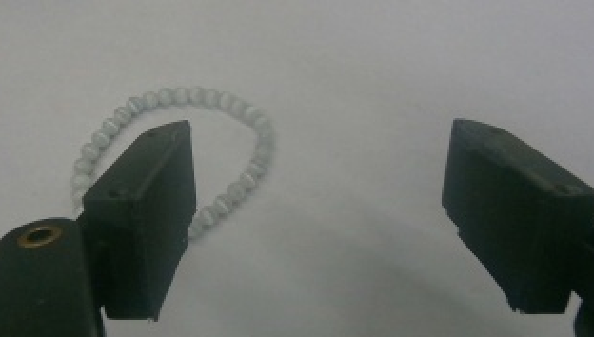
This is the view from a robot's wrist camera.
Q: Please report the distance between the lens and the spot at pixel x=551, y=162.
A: It's about 8 cm away.
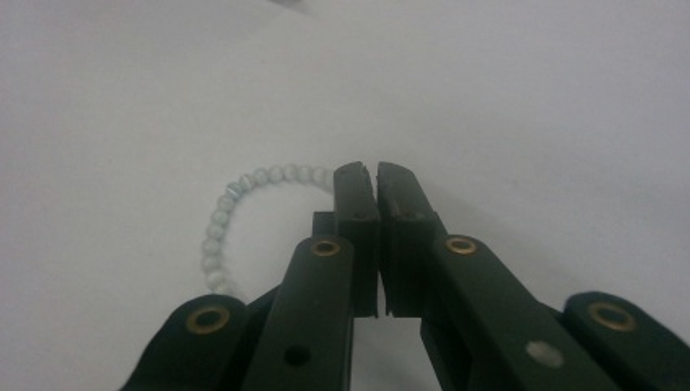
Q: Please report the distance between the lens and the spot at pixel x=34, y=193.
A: It's about 14 cm away.
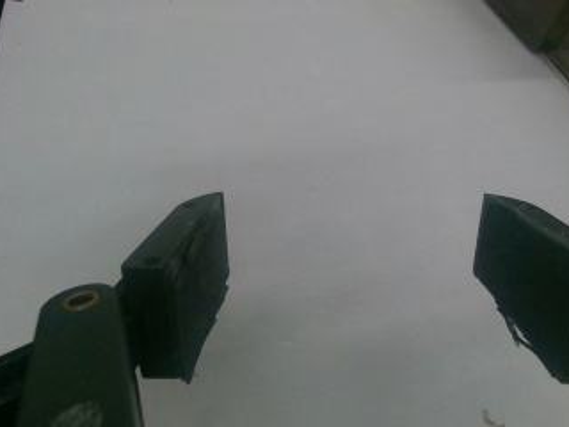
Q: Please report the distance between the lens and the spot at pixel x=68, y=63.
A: It's about 19 cm away.
